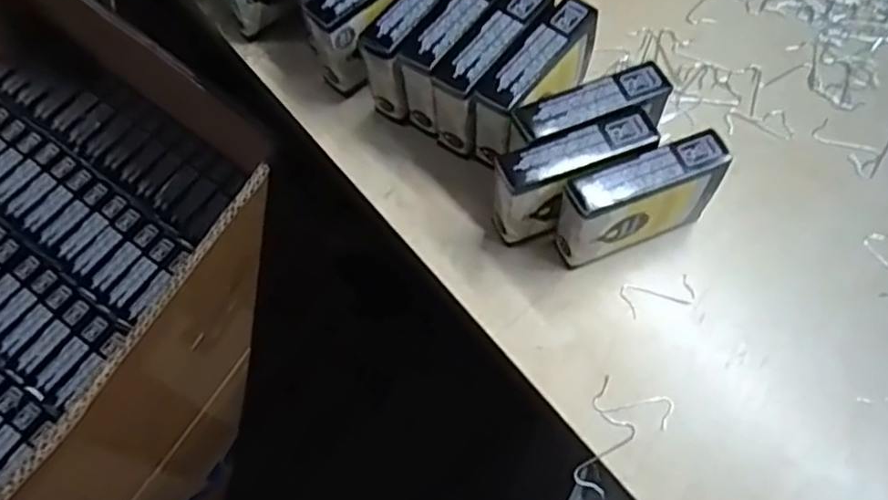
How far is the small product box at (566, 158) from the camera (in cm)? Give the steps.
Opposite edges: (493, 203), (659, 141)
Real span ≈ 8.3 cm
Span in pixels = √((659 − 493)² + (203 − 141)²) = 177 px
Focal length ≈ 690 px
Distance = focal length × real span / span in pixels = 690 × 8.3 / 177 = 32.4 cm
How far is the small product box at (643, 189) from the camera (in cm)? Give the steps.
Opposite edges: (556, 230), (731, 161)
Real span ≈ 8.8 cm
Span in pixels = √((731 − 556)² + (230 − 161)²) = 188 px
Distance = focal length × real span / span in pixels = 690 × 8.8 / 188 = 32.3 cm
